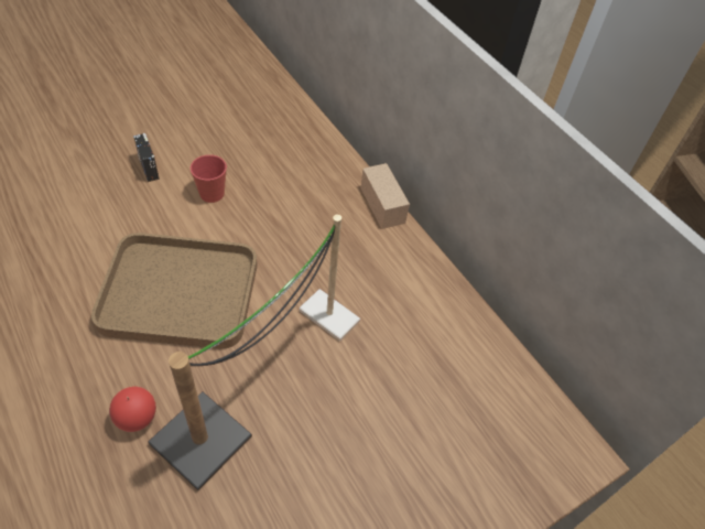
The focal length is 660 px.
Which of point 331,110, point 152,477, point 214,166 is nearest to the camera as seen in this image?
point 152,477

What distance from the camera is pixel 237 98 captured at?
1704 millimetres

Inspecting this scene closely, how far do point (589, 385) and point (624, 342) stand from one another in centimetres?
16.0

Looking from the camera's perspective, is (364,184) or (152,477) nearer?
(152,477)

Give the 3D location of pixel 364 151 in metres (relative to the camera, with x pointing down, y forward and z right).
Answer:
(-0.288, 1.672, 0.030)

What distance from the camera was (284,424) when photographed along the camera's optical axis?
1.169 meters

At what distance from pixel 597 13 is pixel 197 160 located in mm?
1043

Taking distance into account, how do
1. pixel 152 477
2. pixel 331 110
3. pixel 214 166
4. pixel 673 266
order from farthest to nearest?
1. pixel 331 110
2. pixel 214 166
3. pixel 152 477
4. pixel 673 266

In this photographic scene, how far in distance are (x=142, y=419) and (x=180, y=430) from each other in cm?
6.8

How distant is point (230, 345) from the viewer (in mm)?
1251

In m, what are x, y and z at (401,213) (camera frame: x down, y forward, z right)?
(-0.113, 1.445, 0.108)

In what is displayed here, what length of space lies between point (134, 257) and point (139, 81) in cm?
59.4

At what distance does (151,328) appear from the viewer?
1265 millimetres

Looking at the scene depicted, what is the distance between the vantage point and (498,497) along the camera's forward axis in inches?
43.96

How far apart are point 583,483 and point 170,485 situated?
0.708 m

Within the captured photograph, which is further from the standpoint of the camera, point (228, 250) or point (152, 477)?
point (228, 250)

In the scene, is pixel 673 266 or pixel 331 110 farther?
pixel 331 110

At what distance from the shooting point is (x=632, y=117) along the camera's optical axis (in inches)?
82.71

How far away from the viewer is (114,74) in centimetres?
172.8

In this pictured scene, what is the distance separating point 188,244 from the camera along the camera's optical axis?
54.30 inches

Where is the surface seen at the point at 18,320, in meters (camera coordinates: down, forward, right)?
(0.107, 1.259, -0.642)

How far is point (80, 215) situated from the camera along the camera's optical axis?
4.685 ft

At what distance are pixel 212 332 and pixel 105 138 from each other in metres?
0.625
